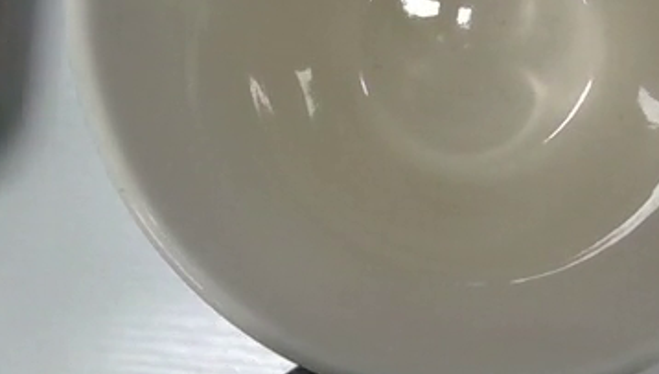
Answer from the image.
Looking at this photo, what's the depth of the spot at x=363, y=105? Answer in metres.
approximately 0.12m

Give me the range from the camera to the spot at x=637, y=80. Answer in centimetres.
approximately 11cm

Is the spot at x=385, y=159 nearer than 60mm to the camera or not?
no

